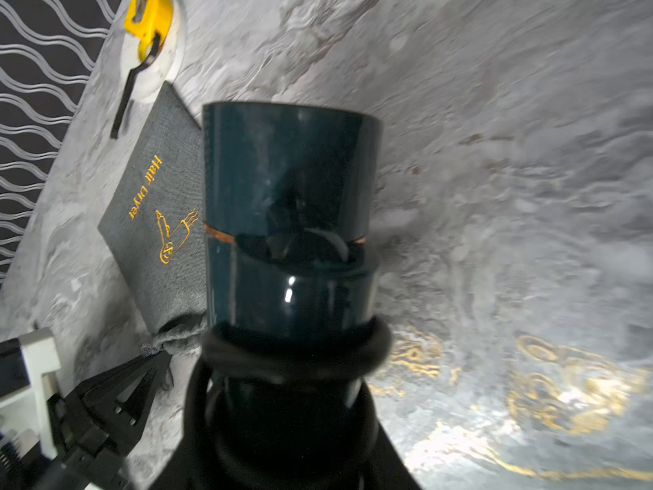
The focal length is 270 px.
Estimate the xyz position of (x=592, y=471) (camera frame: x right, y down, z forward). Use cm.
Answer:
(13.1, 10.6, 15.8)

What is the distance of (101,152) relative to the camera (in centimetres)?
36.7

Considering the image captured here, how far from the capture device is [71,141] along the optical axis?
41.1 centimetres

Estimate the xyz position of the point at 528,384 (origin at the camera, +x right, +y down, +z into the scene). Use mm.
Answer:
(110, 72, 168)

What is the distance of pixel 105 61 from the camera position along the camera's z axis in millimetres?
367

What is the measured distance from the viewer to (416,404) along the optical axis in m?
0.191

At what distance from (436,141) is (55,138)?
0.646 metres

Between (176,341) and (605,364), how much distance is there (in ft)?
1.093

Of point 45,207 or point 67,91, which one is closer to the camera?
point 67,91

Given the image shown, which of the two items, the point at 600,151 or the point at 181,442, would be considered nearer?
the point at 181,442

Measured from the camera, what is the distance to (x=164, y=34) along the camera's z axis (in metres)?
0.286

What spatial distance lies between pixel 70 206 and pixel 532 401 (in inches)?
24.14

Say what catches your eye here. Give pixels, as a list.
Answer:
- dark teal hair dryer (285, 190)

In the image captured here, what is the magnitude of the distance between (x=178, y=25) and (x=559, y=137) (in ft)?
1.178

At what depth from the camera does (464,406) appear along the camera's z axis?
7.10 inches

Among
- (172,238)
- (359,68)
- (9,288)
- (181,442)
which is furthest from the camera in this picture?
(9,288)

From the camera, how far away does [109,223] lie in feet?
1.159

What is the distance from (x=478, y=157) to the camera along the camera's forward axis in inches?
7.01
